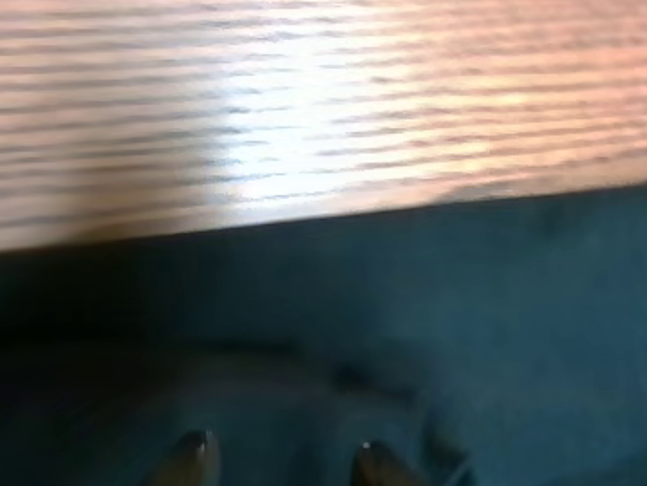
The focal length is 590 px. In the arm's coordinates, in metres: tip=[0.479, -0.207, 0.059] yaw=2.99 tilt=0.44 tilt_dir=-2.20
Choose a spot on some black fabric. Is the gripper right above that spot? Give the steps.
Black fabric: pixel (609, 335)
Spot straight below the gripper: (240, 375)
Offset right in the image ≈ 0.109 m
Offset up in the image ≈ 0.007 m
Image right, in the arm's axes = (cos(yaw), sin(yaw)) = (cos(2.99), sin(2.99)) = (-0.989, 0.151)
Image up, in the arm's axes = (-sin(yaw), cos(yaw)) = (-0.151, -0.989)
Move = offset right * image right + offset up * image up = 0.109 * (-0.989, 0.151) + 0.007 * (-0.151, -0.989) = (-0.109, 0.010) m
New position = tip + move = (0.479, -0.207) + (-0.109, 0.010) = (0.370, -0.197) m
Length of the move = sqrt((-0.109)^2 + 0.010^2) = 0.109 m
Lined up (within 0.02 m)? 0.109 >= 0.02, so no
